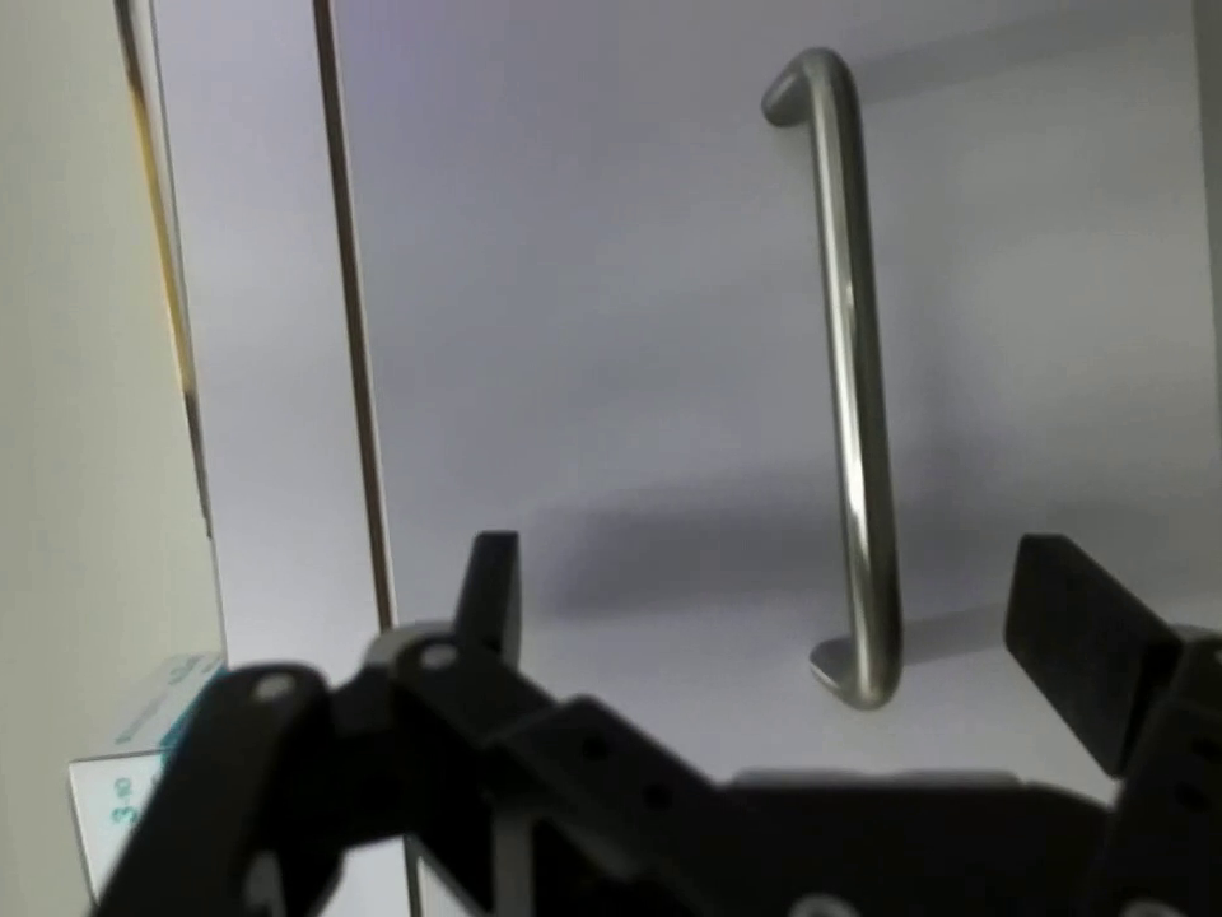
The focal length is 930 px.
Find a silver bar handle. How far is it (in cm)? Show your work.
Position in the image: (812, 91)
Opposite edges: (806, 52), (862, 708)
Size in the image = sqrt((862 - 806)^2 + (708 - 52)^2) = 658 px
Actual size: about 9.9 cm
Depth = focal length * actual size / size in the image = 930 * 9.9 / 658 = 14.0 cm
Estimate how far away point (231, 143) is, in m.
0.22
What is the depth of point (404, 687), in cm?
11.1
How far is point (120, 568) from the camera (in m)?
0.76
